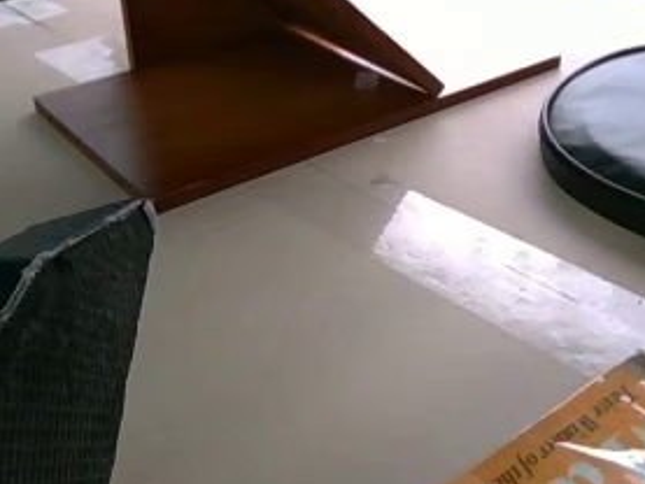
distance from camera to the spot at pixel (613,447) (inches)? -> It's roughly 10.3 inches from the lens.
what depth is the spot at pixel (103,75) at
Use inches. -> It's 22.0 inches away.
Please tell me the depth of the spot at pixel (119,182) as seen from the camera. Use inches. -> About 17.2 inches from the camera.
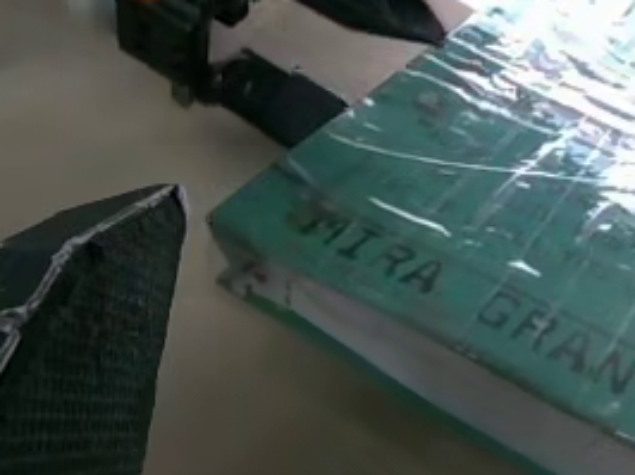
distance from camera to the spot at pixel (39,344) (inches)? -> It's roughly 2.9 inches from the lens.
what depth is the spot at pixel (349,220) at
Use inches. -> It's 9.8 inches away.
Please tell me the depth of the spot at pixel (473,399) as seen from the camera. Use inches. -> About 8.9 inches from the camera.
